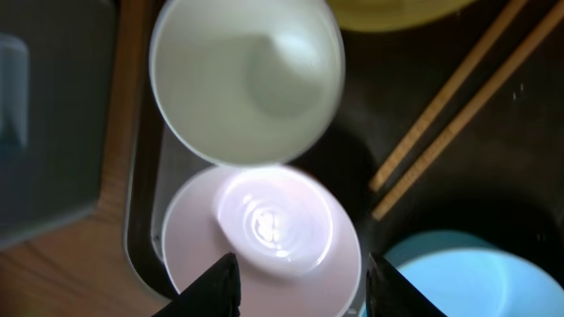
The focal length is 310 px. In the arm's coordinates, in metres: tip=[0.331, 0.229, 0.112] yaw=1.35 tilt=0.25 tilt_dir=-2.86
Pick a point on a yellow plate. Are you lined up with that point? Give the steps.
Yellow plate: pixel (365, 15)
Where the gripper would land: (320, 183)
Offset right in the image ~ 0.024 m
Offset up in the image ~ 0.104 m
Image right, in the arm's axes = (cos(yaw), sin(yaw)) = (cos(1.35), sin(1.35)) = (0.219, 0.976)
Image up, in the arm's axes = (-sin(yaw), cos(yaw)) = (-0.976, 0.219)
Move = offset right * image right + offset up * image up = 0.024 * (0.219, 0.976) + 0.104 * (-0.976, 0.219) = (-0.096, 0.046) m
Goal = tip + move = (0.331, 0.229) + (-0.096, 0.046) = (0.235, 0.275) m
Distance to move = sqrt((-0.096)**2 + 0.046**2) = 0.106 m
Lined up (within 0.02 m)? 0.106 >= 0.02, so no
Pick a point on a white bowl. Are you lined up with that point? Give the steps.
White bowl: pixel (246, 56)
Where the gripper would land: (320, 183)
Offset right in the image ~ -0.047 m
Offset up in the image ~ 0.082 m
Image right, in the arm's axes = (cos(yaw), sin(yaw)) = (cos(1.35), sin(1.35)) = (0.219, 0.976)
Image up, in the arm's axes = (-sin(yaw), cos(yaw)) = (-0.976, 0.219)
Move = offset right * image right + offset up * image up = -0.047 * (0.219, 0.976) + 0.082 * (-0.976, 0.219) = (-0.090, -0.028) m
Goal = tip + move = (0.331, 0.229) + (-0.090, -0.028) = (0.241, 0.201) m
Distance to move = sqrt((-0.090)**2 + (-0.028)**2) = 0.094 m
Lined up (within 0.02 m)? 0.094 >= 0.02, so no
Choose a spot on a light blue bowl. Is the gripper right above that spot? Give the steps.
Light blue bowl: pixel (491, 291)
Where the gripper would land: (320, 183)
Offset right in the image ~ 0.120 m
Offset up in the image ~ -0.073 m
Image right, in the arm's axes = (cos(yaw), sin(yaw)) = (cos(1.35), sin(1.35)) = (0.219, 0.976)
Image up, in the arm's axes = (-sin(yaw), cos(yaw)) = (-0.976, 0.219)
Move = offset right * image right + offset up * image up = 0.120 * (0.219, 0.976) + (-0.073) * (-0.976, 0.219) = (0.098, 0.101) m
Goal = tip + move = (0.331, 0.229) + (0.098, 0.101) = (0.429, 0.330) m
Distance to move = sqrt(0.098**2 + 0.101**2) = 0.141 m
Lined up (within 0.02 m)? 0.141 >= 0.02, so no
